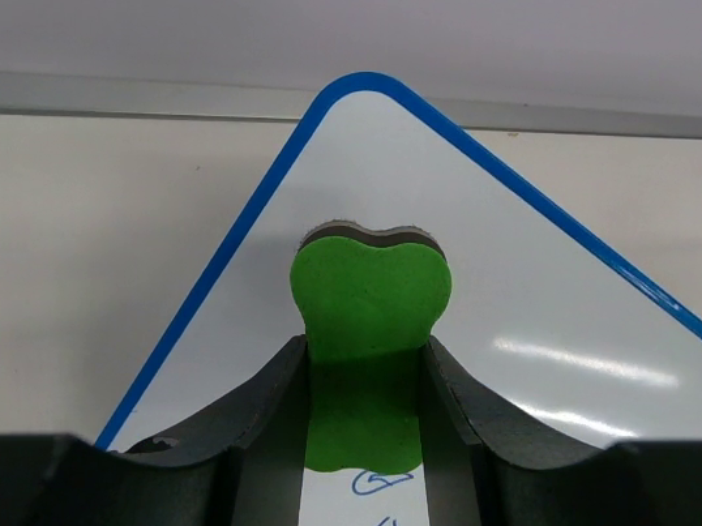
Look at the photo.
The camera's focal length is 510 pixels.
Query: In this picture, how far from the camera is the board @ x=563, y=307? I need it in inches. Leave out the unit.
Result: 8.6
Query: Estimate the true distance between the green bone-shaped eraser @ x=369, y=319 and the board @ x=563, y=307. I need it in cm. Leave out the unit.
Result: 12.8
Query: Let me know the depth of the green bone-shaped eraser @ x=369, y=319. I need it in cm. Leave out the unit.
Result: 12.6
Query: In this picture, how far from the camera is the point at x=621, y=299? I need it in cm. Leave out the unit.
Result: 21.9
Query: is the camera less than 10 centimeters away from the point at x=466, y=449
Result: Yes
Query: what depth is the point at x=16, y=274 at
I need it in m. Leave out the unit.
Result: 0.258
